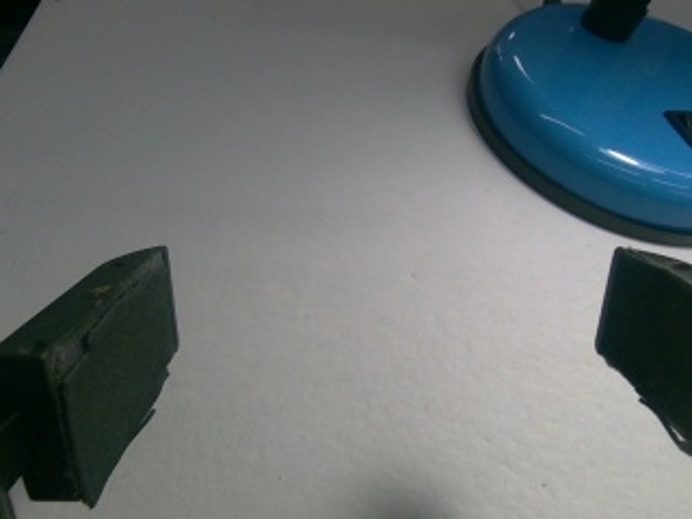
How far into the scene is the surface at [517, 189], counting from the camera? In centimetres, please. About 18.7 centimetres.
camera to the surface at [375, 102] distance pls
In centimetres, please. 20.6 centimetres, roughly.
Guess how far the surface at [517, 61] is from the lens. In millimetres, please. About 198 millimetres.
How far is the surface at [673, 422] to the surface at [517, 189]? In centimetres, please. Best guess: 12.5 centimetres.
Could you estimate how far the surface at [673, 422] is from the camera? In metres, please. Roughly 0.076 metres from the viewpoint.
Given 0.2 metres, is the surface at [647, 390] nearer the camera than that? yes
